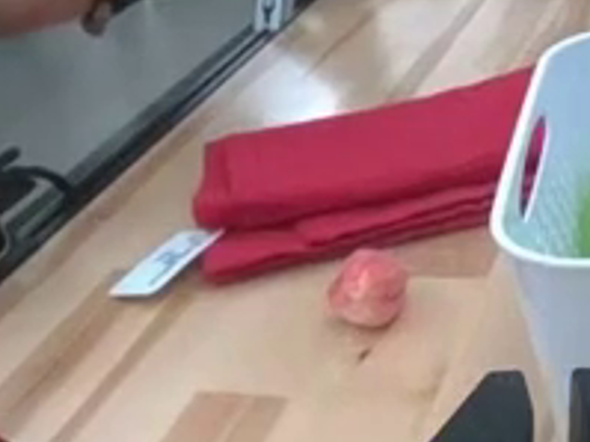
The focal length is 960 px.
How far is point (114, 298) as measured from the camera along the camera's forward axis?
433mm

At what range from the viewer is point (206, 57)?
683 mm

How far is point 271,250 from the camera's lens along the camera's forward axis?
16.38 inches

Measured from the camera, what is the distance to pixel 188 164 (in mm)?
539

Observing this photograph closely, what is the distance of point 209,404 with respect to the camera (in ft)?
1.15

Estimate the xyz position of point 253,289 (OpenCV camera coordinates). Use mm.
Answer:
(-15, 28, 408)

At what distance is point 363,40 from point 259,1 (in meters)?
0.10

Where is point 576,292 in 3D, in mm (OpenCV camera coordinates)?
(66, 17, 218)

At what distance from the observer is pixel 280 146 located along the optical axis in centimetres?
48.2

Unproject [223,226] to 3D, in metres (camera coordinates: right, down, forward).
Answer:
(-0.030, 0.003, 0.443)

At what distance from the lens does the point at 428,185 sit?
42.7 centimetres

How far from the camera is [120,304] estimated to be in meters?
0.43

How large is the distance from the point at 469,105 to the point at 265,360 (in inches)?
7.35

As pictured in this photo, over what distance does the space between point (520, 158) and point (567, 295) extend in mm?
59

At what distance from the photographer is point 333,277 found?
40.1 centimetres
